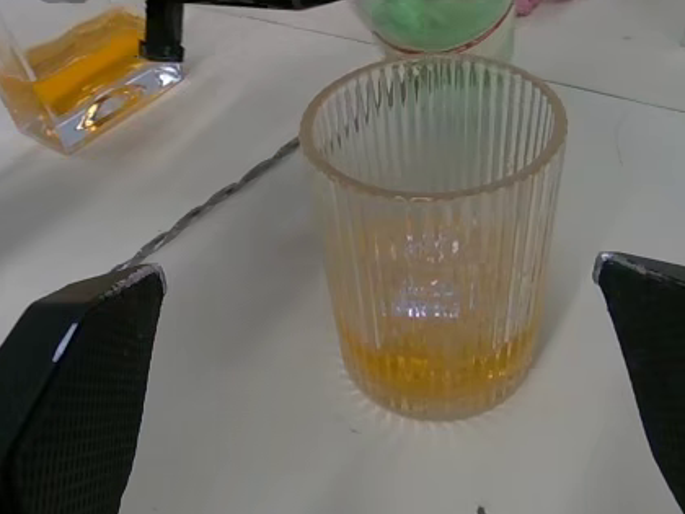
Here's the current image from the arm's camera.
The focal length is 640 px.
Operator: In terms of distance to the camera, which is greater: the spot at pixel (x=175, y=4) or the square bottle @ (x=74, y=61)?
Robot: The square bottle @ (x=74, y=61)
Operator: How far would I have to move to get from the spot at pixel (x=175, y=121) to the square bottle @ (x=74, y=61) in a straight line?
Robot: 6.0 centimetres
Operator: How far is it from the spot at pixel (x=543, y=219) over to the spot at pixel (x=46, y=155)?
Robot: 28.2 centimetres
Operator: distance from camera to the spot at pixel (x=175, y=121)?
Robot: 35.2 centimetres
Operator: In the actual world, the spot at pixel (x=160, y=98) is how far from the spot at pixel (x=175, y=4)?
Robot: 17.2 centimetres
Operator: From the camera, how far is the spot at pixel (x=237, y=170)?
Robot: 31.2 centimetres
Operator: Could you figure out which of the spot at pixel (x=160, y=98) and the spot at pixel (x=661, y=137) is farther away?
Robot: The spot at pixel (x=160, y=98)
